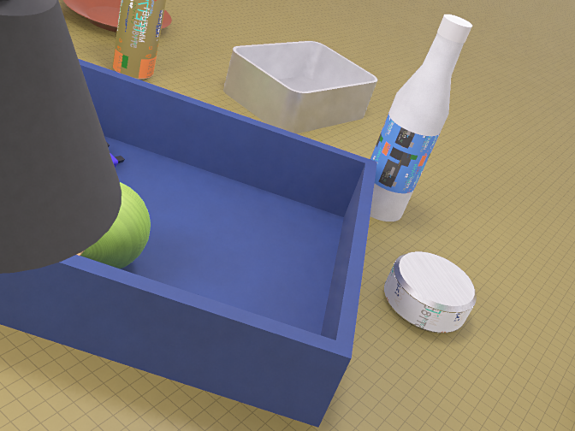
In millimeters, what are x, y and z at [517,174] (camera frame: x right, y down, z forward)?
(346, -63, 953)

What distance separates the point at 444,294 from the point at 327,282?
11.0 cm

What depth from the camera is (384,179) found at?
0.709 metres

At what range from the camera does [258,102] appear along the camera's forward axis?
855mm

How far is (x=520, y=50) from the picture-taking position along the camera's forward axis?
1583 mm

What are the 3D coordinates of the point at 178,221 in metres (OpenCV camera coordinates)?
(-0.105, 0.005, 0.625)

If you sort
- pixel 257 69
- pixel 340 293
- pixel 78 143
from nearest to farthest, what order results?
pixel 78 143 < pixel 340 293 < pixel 257 69

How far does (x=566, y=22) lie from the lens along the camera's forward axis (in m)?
2.073

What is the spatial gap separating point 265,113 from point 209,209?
0.792ft

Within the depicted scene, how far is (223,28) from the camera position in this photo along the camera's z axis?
1.104m

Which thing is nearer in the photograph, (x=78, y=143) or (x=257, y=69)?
(x=78, y=143)

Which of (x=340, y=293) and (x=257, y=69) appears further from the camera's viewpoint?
(x=257, y=69)

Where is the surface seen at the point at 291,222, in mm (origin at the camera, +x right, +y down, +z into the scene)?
(4, 8, 676)

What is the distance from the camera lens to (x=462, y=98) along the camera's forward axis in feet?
3.810

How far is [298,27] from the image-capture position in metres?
1.224

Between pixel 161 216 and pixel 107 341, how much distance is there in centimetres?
18.3

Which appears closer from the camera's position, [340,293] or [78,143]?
[78,143]

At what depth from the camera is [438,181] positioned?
0.858 m

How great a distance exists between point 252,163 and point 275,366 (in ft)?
0.981

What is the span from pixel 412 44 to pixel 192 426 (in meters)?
1.096

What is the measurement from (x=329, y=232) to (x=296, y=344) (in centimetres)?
26.0

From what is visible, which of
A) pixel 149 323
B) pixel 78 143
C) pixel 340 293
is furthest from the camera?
pixel 340 293

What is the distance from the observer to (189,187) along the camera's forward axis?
67.7 centimetres
